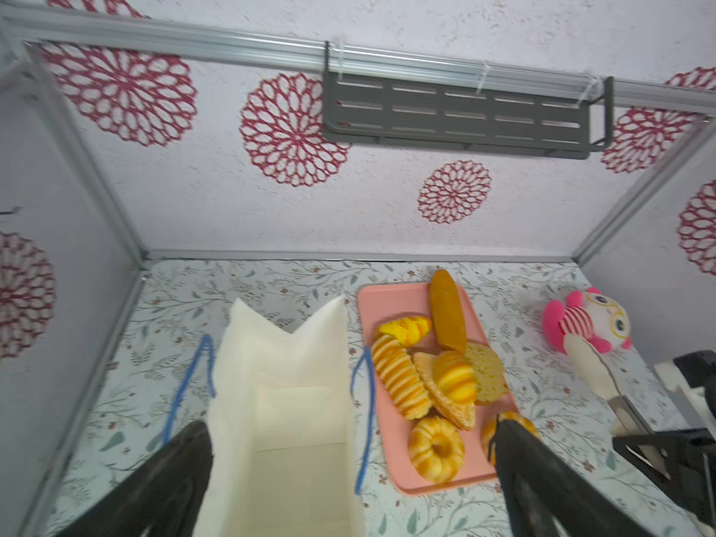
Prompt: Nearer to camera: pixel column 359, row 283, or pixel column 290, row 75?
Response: pixel column 290, row 75

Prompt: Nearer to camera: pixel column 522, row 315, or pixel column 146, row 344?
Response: pixel column 146, row 344

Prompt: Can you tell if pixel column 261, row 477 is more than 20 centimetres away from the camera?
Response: Yes

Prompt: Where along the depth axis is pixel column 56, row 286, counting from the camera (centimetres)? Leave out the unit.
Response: 51.5

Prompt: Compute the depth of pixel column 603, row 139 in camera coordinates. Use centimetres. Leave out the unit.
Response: 50.9

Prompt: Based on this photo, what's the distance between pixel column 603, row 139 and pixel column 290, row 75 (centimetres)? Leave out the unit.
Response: 53.6

